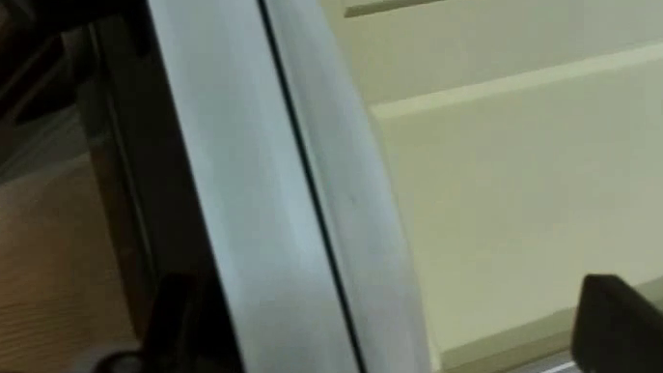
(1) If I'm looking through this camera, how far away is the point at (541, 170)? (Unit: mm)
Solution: I'd say 779 mm.
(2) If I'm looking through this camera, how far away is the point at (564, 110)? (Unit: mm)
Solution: I'd say 796 mm.
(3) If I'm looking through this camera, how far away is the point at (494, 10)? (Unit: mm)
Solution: I'd say 776 mm.
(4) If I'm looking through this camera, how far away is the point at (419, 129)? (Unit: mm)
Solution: I'd say 725 mm.
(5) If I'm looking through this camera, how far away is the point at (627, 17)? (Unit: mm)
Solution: I'd say 838 mm.
